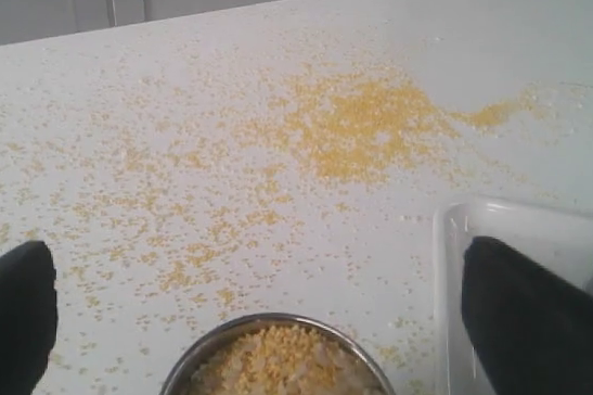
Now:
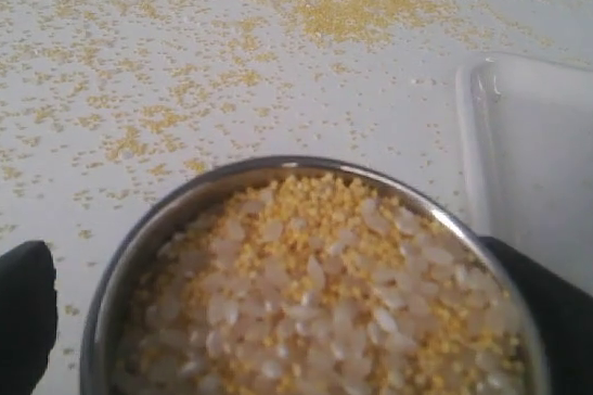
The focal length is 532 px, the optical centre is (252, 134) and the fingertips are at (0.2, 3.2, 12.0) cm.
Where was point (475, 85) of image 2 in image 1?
[449, 224]
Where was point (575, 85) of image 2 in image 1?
[535, 221]
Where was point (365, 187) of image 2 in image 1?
[318, 334]
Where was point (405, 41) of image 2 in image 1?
[399, 181]
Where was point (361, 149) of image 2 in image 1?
[355, 279]
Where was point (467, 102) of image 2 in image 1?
[440, 239]
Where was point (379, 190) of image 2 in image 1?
[327, 336]
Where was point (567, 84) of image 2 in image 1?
[529, 220]
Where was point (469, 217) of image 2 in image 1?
[435, 340]
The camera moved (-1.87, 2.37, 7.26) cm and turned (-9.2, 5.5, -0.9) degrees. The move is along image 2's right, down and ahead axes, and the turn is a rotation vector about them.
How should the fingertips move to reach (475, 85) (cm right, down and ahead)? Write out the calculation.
Same point in image 1: (449, 224)
Lens distortion: small
Without the rotation = (449, 224) rotated by (9.2, -5.5, 0.9) degrees = (390, 139)
Disparity in x = 390 - 475 = -85 px
Pixels from centre = 390 - 252 = 138 px
Depth = (focal length * move right - pixels from centre * move ahead) / disparity = (532 * (-1.87) - 138 * 7.26) / (-85) = (-994.84 - 1001.88) / (-85) = -1996.72 / (-85) = 23.5 cm
Right of the camera = (x - centre x) * depth / focal length = (475 - 252) * 23.5 / 532 = 9.9 cm
Down from the camera = (y - centre y) * depth / focal length = (85 - 134) * 23.5 / 532 = -2.2 cm
Offset = (right, down, depth) - fingertips = (9.9, -2.2, 23.5) - (0.2, 3.2, 12.0) = (9.7, -5.4, 11.5) cm
Between the fingers? no
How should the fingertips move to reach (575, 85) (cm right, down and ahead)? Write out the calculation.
Same point in image 1: (535, 221)
Lens distortion: small
Without the rotation = (535, 221) rotated by (9.2, -5.5, 0.9) degrees = (469, 137)
Disparity in x = 469 - 575 = -106 px
Pixels from centre = 469 - 252 = 217 px
Depth = (focal length * move right - pixels from centre * move ahead) / disparity = (532 * (-1.87) - 217 * 7.26) / (-106) = (-994.84 - 1575.42) / (-106) = -2570.26 / (-106) = 24.2 cm
Right of the camera ≈ 14.4 cm
Down from the camera ≈ -2.2 cm
Offset = (right, down, depth) - fingertips = (14.4, -2.2, 24.2) - (0.2, 3.2, 12.0) = (14.2, -5.4, 12.2) cm
Between the fingers? no
